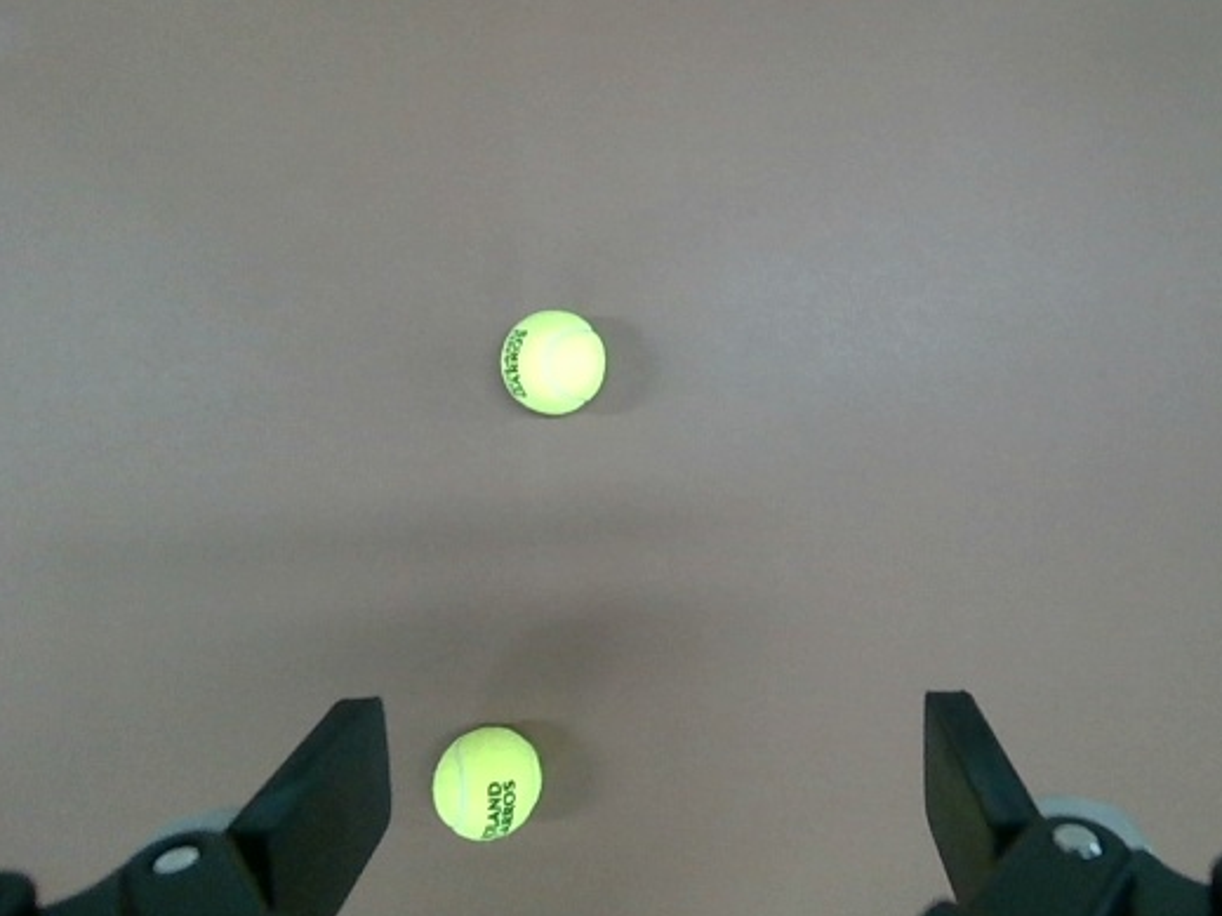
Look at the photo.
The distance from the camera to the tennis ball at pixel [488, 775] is 56 cm.
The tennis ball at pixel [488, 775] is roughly 7 cm across.
